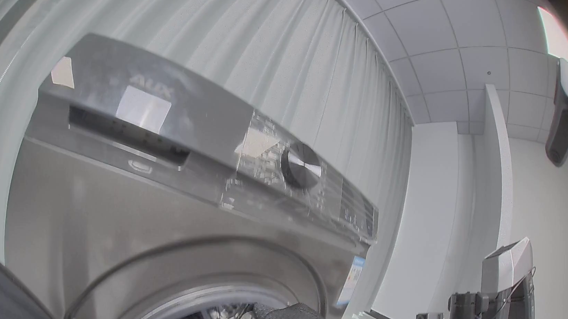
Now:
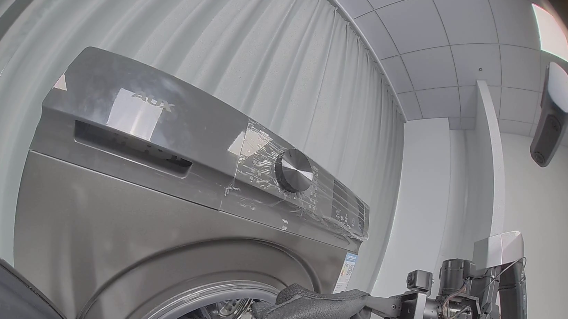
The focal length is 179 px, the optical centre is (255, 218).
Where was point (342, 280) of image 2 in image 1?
[348, 285]
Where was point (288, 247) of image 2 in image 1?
[294, 248]
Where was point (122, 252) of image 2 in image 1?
[114, 247]
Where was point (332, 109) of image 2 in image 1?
[340, 110]
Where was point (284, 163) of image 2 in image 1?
[290, 157]
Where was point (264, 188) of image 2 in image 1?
[268, 183]
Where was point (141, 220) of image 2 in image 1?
[135, 213]
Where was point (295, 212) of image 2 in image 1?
[300, 211]
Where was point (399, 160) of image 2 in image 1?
[406, 164]
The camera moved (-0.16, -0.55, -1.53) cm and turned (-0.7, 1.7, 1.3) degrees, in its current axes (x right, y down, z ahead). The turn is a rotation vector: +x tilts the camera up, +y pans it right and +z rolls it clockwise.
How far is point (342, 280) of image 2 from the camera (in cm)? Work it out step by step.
In image 1: (348, 285)
Lens distortion: too large to triangulate
Estimated depth ≈ 38.0 cm
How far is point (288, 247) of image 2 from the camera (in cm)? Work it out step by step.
In image 1: (294, 248)
Lens distortion: small
Without the rotation = (294, 248) rotated by (0.7, -1.7, -1.3) degrees = (289, 245)
Parallax in y = 245 − 247 = -2 px, too small to triangulate
Estimated depth ≈ 26.4 cm
